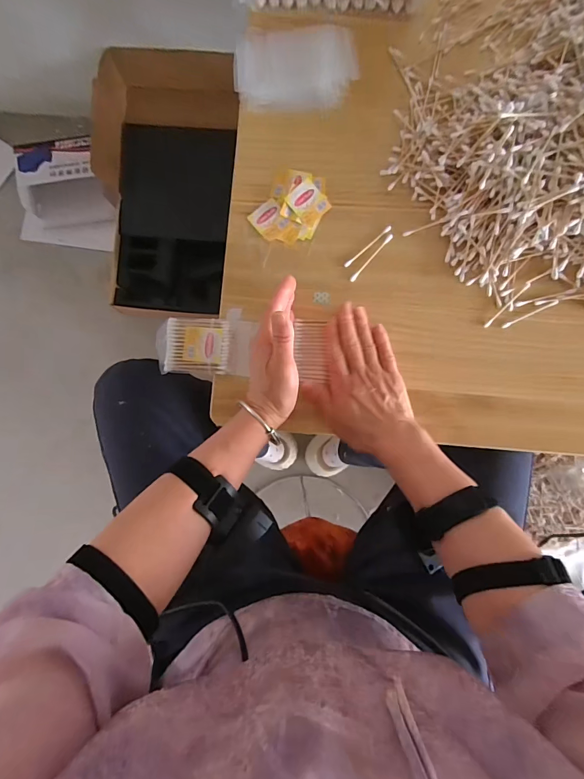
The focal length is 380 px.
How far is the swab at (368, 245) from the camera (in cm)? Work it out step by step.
Opposite edges: (344, 267), (391, 226)
Real span ≈ 7.6 cm
Apparent span = √((391 - 344)² + (267 - 226)²) = 62 px
Depth = focal length · real span / apparent span = 380 · 7.6 / 62 = 46.6 cm
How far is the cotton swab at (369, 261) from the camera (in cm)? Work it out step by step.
Opposite edges: (392, 234), (350, 282)
Real span ≈ 7.7 cm
Apparent span = √((392 - 350)² + (282 - 234)²) = 64 px
Depth = focal length · real span / apparent span = 380 · 7.7 / 64 = 45.7 cm
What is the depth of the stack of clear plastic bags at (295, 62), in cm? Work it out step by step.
Opposite edges: (234, 67), (358, 67)
Real span ≈ 15.2 cm
Apparent span = 358 - 234 = 124 px
Depth = focal length · real span / apparent span = 380 · 15.2 / 124 = 46.6 cm
